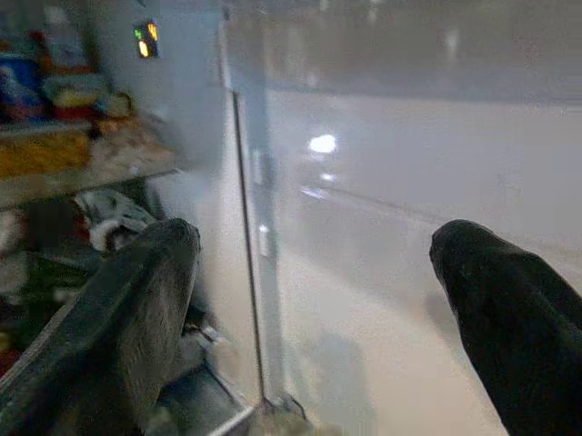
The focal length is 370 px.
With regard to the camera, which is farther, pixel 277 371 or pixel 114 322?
pixel 277 371

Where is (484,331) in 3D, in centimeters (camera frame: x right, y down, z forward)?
(4.1, 2.5, 7.6)

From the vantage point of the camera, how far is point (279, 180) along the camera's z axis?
1.203ft

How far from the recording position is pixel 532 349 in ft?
0.206

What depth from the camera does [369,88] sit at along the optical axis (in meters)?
0.254

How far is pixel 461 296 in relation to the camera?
3.37 inches

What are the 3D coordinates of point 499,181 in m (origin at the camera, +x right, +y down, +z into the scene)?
(0.119, -0.018, 0.206)

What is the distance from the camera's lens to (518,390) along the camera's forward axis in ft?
0.219

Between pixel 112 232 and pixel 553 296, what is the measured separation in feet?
1.854

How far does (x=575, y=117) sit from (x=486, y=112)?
41 millimetres

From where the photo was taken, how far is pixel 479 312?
78 mm

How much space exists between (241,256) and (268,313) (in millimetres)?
84

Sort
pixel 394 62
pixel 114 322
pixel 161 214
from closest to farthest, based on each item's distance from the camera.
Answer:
pixel 114 322, pixel 394 62, pixel 161 214

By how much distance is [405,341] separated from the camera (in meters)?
0.296

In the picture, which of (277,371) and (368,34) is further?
(277,371)

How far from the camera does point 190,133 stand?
47.9 centimetres

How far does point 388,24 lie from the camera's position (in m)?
0.231

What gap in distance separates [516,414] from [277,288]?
365 millimetres

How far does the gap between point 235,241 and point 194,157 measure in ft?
0.415

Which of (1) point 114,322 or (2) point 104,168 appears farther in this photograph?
(2) point 104,168

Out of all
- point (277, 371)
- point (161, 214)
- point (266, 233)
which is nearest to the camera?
point (266, 233)

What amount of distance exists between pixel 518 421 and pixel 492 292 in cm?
2.4

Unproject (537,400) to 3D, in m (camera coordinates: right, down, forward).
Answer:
(0.043, 0.032, 0.063)
